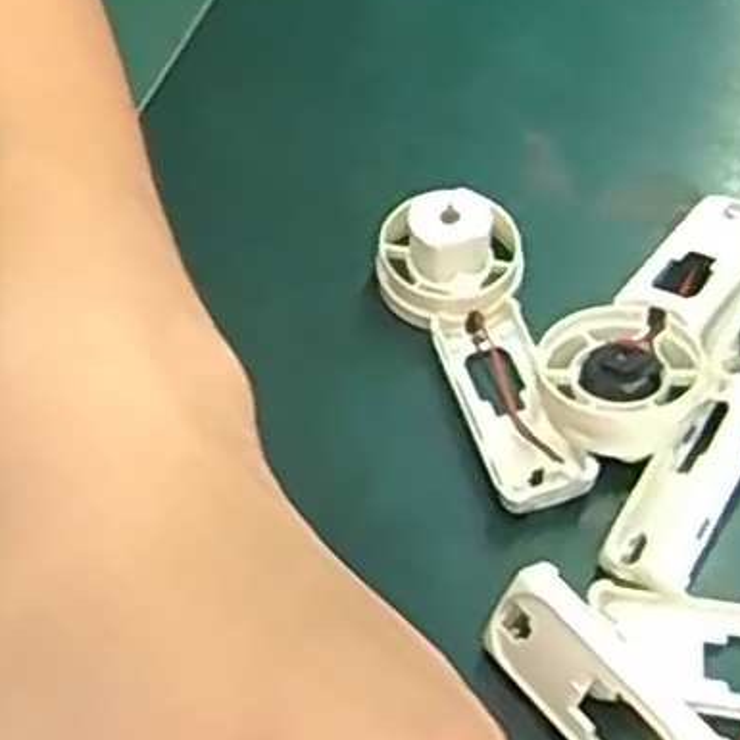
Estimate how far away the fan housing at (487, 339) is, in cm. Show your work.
Endpoints: (424, 192), (534, 512)
Physical span ≈ 8.6 cm
Apparent span = √((534 − 424)² + (512 − 192)²) = 338 px
Focal length ≈ 1240 px
Distance from the camera = focal length × physical span / apparent span = 1240 × 8.6 / 338 = 31.6 cm
